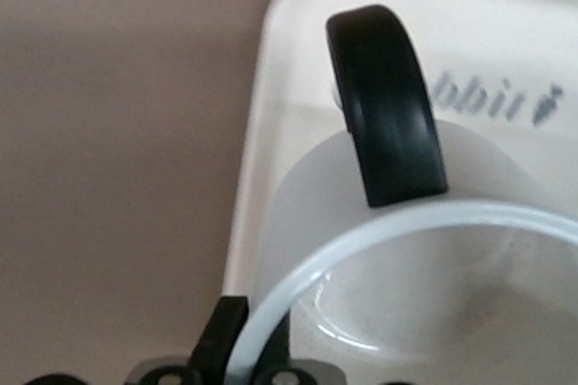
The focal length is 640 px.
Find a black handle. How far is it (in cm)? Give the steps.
Location: (382, 104)
Edges: (361, 8), (409, 201)
Size in the image = sqrt((409 - 361)^2 + (201 - 8)^2) = 199 px
Real size ≈ 3.9 cm
Distance = focal length * real size / size in the image = 640 * 3.9 / 199 = 12.5 cm
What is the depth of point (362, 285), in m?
0.198
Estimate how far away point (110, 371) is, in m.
0.279
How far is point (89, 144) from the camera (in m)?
0.262
